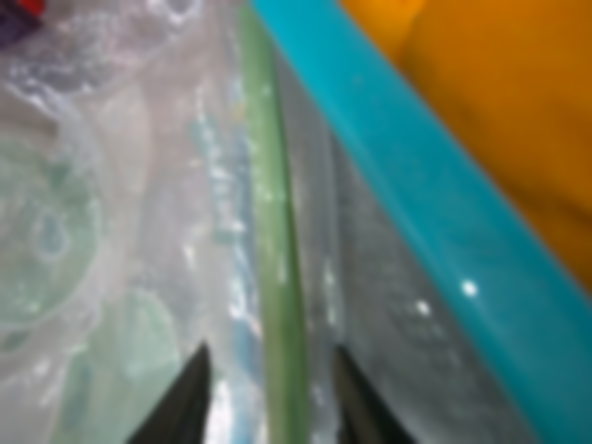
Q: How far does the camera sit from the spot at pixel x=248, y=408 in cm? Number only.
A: 14.0
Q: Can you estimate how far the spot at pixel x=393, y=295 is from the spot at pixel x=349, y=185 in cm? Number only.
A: 5.9
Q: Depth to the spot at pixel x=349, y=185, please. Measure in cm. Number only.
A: 14.6
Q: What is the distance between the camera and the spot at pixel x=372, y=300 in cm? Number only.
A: 13.4
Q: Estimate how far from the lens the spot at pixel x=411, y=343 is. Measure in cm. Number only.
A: 12.7
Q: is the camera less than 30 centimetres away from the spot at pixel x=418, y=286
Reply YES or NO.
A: YES.
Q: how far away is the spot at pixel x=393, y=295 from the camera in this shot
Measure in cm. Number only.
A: 13.2
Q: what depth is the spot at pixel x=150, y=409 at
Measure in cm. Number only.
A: 14.3
